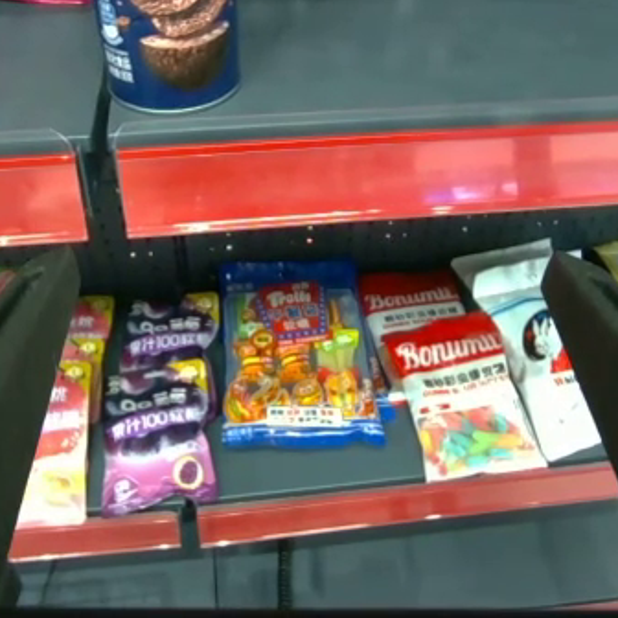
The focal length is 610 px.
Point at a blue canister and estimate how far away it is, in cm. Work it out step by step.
Position in the image: (170, 30)
Opposite edges: (102, 35), (237, 29)
Apparent size = √((237 - 102)² + (35 - 29)²) = 135 px
True size ≈ 5.9 cm
Distance = focal length · true size / apparent size = 610 · 5.9 / 135 = 26.7 cm
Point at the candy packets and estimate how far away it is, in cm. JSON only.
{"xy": [298, 361], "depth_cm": 64.8}
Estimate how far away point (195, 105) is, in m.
0.28
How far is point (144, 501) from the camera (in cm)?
57.5
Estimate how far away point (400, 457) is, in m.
0.61
